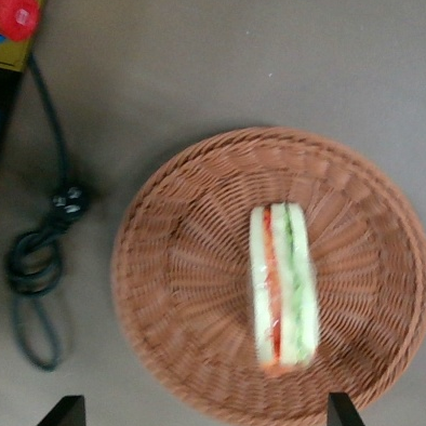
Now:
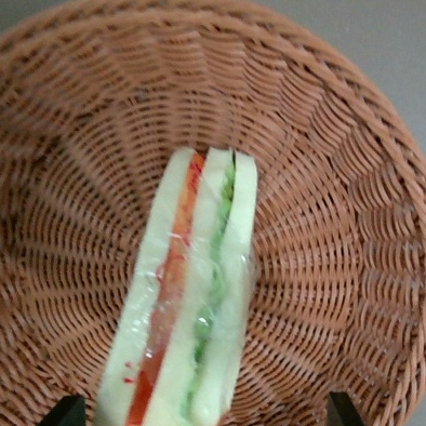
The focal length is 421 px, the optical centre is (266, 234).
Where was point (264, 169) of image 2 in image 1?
[305, 206]
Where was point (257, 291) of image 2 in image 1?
[319, 279]
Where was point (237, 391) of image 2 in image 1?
[321, 340]
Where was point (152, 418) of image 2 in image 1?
[284, 351]
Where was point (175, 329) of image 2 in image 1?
[283, 309]
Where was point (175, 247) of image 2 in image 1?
[269, 267]
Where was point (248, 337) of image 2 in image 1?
[320, 307]
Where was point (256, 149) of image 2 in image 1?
[299, 197]
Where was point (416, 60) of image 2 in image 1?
[381, 117]
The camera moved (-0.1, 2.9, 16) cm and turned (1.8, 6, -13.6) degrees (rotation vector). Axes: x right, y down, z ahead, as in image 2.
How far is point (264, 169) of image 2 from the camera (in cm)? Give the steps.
Match in image 1: (305, 206)
Lens distortion: small
With the camera's turn undone = (305, 206) rotated by (-1.8, -6, 13.6) degrees = (265, 224)
Parallax in y = 224 - 169 = 55 px
Pixels from centre = 224 - 234 = -10 px
Depth = (focal length · move down - pixels from centre · move ahead) / parallax = (421 · 2.9 - (-10) · 16) / 55 = (1220.9 - (-160)) / 55 = 1380.9 / 55 = 25.1 cm
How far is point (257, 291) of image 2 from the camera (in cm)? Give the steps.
Match in image 1: (319, 279)
Lens distortion: small
With the camera's turn undone = (319, 279) rotated by (-1.8, -6, 13.6) degrees = (262, 298)
Parallax in y = 298 - 291 = 7 px, too small to triangulate
Estimated depth ≈ 25.6 cm
